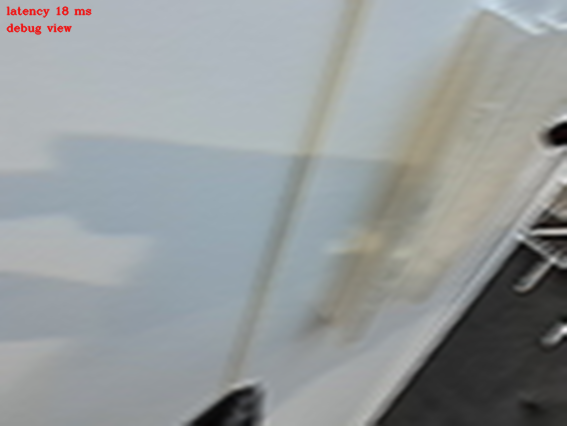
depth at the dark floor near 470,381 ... 1364mm
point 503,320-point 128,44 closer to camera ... point 128,44
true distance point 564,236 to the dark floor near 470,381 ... 1221mm
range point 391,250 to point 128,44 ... 170mm
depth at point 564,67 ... 205mm
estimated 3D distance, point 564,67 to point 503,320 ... 1684mm
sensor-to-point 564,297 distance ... 1822mm
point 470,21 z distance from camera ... 173mm
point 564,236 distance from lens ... 2119mm
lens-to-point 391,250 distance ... 230mm
